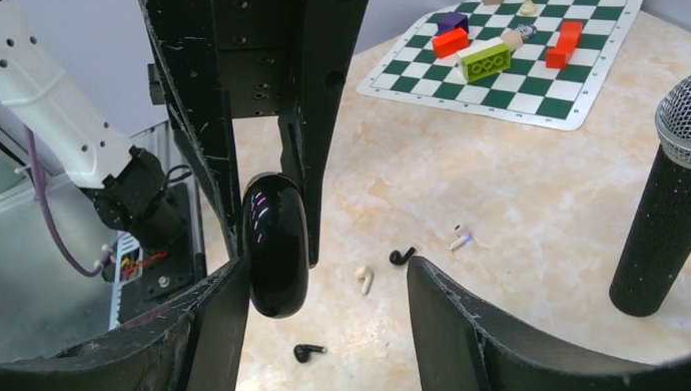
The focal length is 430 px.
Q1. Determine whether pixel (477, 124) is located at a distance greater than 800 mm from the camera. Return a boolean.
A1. False

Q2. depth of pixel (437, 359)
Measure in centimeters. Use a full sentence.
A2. Pixel (437, 359) lies at roughly 10.8 cm from the camera.

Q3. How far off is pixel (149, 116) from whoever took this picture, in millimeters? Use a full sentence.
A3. The distance between the lens and pixel (149, 116) is 812 mm.

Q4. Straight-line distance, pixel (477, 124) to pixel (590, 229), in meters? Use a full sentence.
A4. Pixel (590, 229) lies at a distance from pixel (477, 124) of about 0.205 m.

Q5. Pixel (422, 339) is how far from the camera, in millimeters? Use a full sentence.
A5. Pixel (422, 339) lies at roughly 124 mm from the camera.

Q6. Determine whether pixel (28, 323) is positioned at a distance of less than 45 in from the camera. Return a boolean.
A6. True

